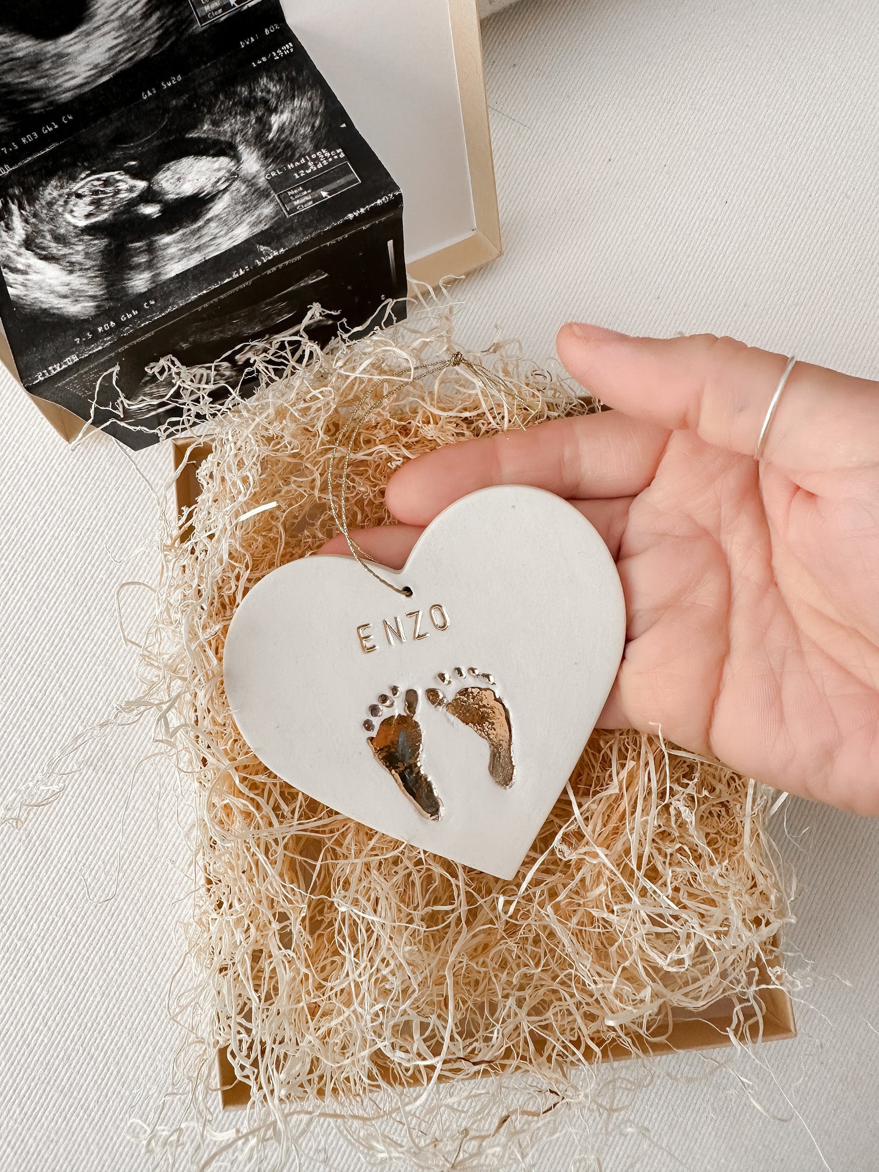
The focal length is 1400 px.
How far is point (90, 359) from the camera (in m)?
0.327
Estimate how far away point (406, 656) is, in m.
0.317
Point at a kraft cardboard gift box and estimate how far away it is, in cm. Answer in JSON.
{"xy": [685, 1022], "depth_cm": 32.7}
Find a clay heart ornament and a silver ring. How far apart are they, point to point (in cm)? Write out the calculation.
Clay heart ornament: at (437, 675), depth: about 31.7 cm
Silver ring: at (772, 407), depth: about 30.4 cm
Offset in the image plane: about 9.4 cm
Depth offset = 31.7 - 30.4 = 1.3 cm
Distance = sqrt(offset in the image plane^2 + depth offset^2) = sqrt(9.4^2 + 1.3^2) = 9.5 cm
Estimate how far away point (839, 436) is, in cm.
30.1
